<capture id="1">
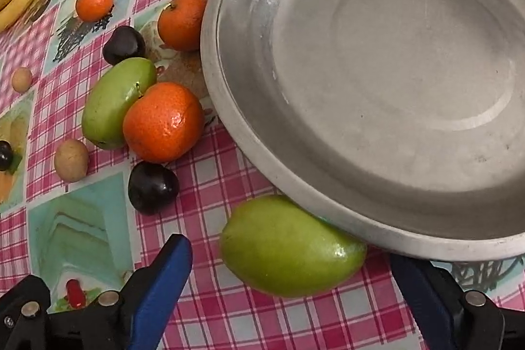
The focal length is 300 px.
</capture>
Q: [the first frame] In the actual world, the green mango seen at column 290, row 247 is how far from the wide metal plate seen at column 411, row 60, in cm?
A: About 11.4 cm
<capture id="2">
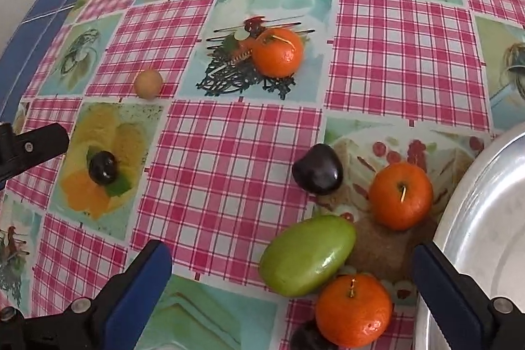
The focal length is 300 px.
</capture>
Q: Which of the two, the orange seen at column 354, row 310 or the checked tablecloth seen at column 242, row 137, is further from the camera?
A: The checked tablecloth
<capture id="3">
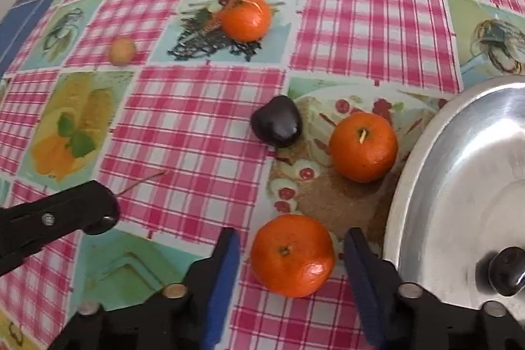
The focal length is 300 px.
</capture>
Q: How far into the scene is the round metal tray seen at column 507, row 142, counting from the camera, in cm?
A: About 15.9 cm
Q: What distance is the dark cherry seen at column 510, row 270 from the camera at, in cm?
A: About 11.6 cm
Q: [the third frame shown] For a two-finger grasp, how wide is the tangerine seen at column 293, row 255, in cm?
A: About 3.8 cm
